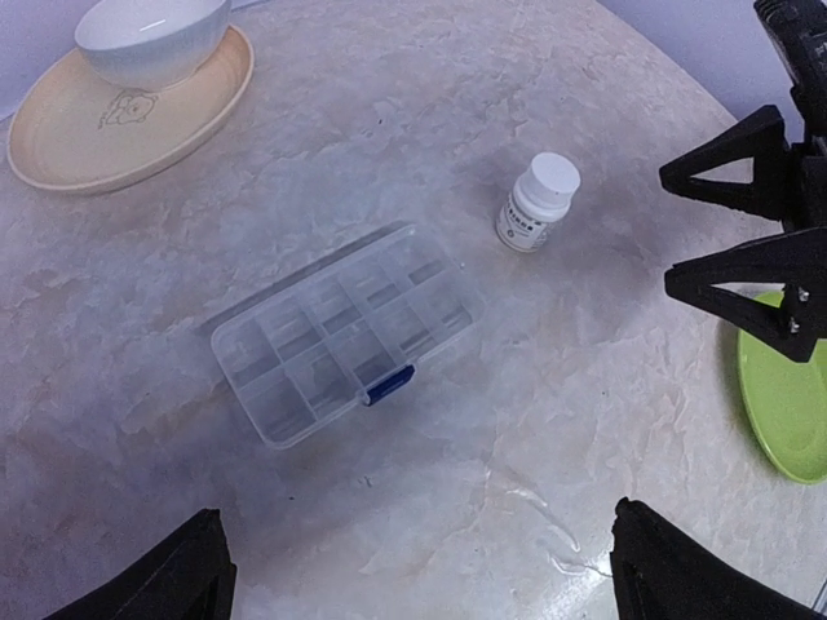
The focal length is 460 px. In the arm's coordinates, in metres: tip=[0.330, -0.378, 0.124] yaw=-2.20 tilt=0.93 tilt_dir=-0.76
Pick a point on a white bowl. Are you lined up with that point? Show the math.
White bowl: at (138, 44)
Where the gripper would land if lowered straight down: (379, 528)
Gap right in the picture ≈ -0.165 m
Gap up in the picture ≈ 0.249 m
Picture right, in the arm's axes = (cos(yaw), sin(yaw)) = (cos(-2.20), sin(-2.20)) = (-0.589, -0.808)
Picture up, in the arm's axes = (-sin(yaw), cos(yaw)) = (0.808, -0.589)
Move = gap right * picture right + gap up * picture up = -0.165 * (-0.589, -0.808) + 0.249 * (0.808, -0.589) = (0.298, -0.013) m
New position = tip + move = (0.330, -0.378) + (0.298, -0.013) = (0.628, -0.391) m
Length of the move = sqrt(0.298^2 + (-0.013)^2) = 0.298 m
Lined up (within 0.02 m)? 0.298 >= 0.02, so no
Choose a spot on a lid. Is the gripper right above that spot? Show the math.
Lid: at (337, 341)
Where the gripper would land if lowered straight down: (379, 528)
Gap right in the picture ≈ -0.022 m
Gap up in the picture ≈ 0.093 m
Picture right, in the arm's axes = (cos(yaw), sin(yaw)) = (cos(-2.20), sin(-2.20)) = (-0.589, -0.808)
Picture up, in the arm's axes = (-sin(yaw), cos(yaw)) = (0.808, -0.589)
Move = gap right * picture right + gap up * picture up = -0.022 * (-0.589, -0.808) + 0.093 * (0.808, -0.589) = (0.088, -0.037) m
New position = tip + move = (0.330, -0.378) + (0.088, -0.037) = (0.418, -0.415) m
Length of the move = sqrt(0.088^2 + (-0.037)^2) = 0.095 m
Lined up (within 0.02 m)? 0.095 >= 0.02, so no
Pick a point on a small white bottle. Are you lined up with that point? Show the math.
Small white bottle: at (538, 203)
Where the gripper would land if lowered straight down: (379, 528)
Gap right in the picture ≈ 0.078 m
Gap up in the picture ≈ 0.157 m
Picture right, in the arm's axes = (cos(yaw), sin(yaw)) = (cos(-2.20), sin(-2.20)) = (-0.589, -0.808)
Picture up, in the arm's axes = (-sin(yaw), cos(yaw)) = (0.808, -0.589)
Move = gap right * picture right + gap up * picture up = 0.078 * (-0.589, -0.808) + 0.157 * (0.808, -0.589) = (0.081, -0.155) m
New position = tip + move = (0.330, -0.378) + (0.081, -0.155) = (0.411, -0.533) m
Length of the move = sqrt(0.081^2 + (-0.155)^2) = 0.175 m
Lined up (within 0.02 m)? 0.175 >= 0.02, so no
